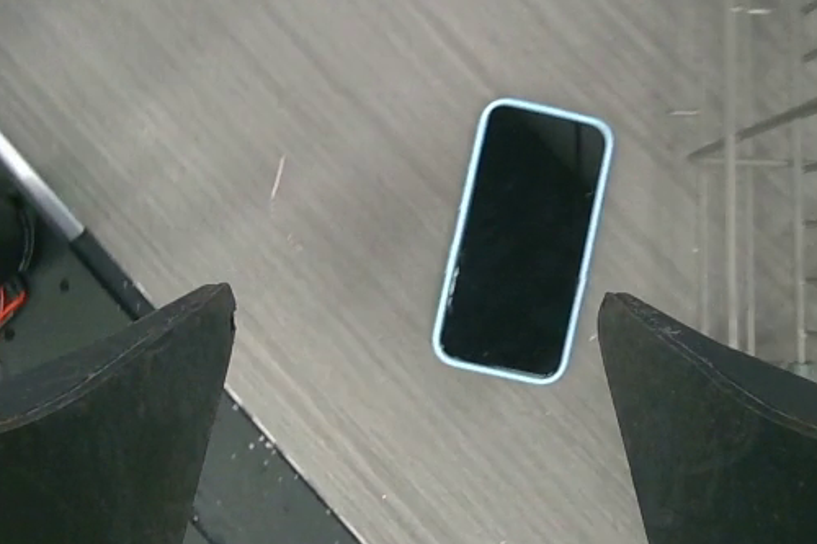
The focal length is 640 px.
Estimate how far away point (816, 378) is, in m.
0.336
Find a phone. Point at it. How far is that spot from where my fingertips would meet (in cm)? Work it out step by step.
Where the fingertips would meet: at (412, 308), depth ≈ 14.9 cm
Phone: at (540, 165), depth ≈ 35.5 cm
Ahead = object depth - fingertip depth = 35.5 - 14.9 = 20.6 cm
Right of the fingertips ≈ 6.7 cm
Down from the fingertips ≈ -5.4 cm
Distance = √(ahead² + right² + down²) = √(20.6² + 6.7² + (-5.4)²) = 22.3 cm
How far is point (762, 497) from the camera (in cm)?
7.9
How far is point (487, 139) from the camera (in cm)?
35.6
